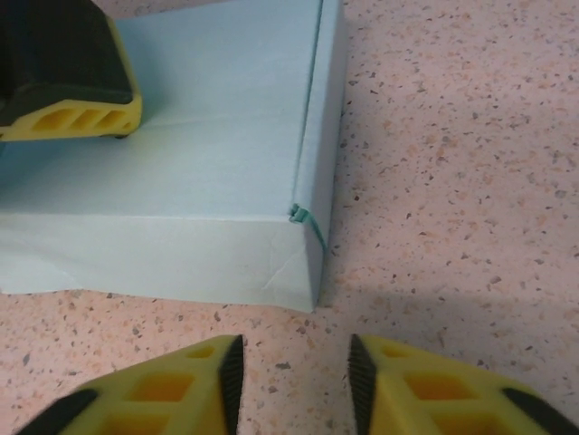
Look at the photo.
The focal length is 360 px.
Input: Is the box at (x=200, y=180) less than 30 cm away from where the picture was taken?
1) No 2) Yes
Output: 2
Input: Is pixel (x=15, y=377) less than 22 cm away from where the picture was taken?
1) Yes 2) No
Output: 1
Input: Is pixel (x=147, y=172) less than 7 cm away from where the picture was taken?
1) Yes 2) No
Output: 2
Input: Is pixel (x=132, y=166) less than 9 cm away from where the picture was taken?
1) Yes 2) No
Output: 2
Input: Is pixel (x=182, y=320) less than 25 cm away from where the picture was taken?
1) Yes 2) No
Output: 1
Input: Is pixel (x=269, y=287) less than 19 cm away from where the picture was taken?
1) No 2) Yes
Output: 2
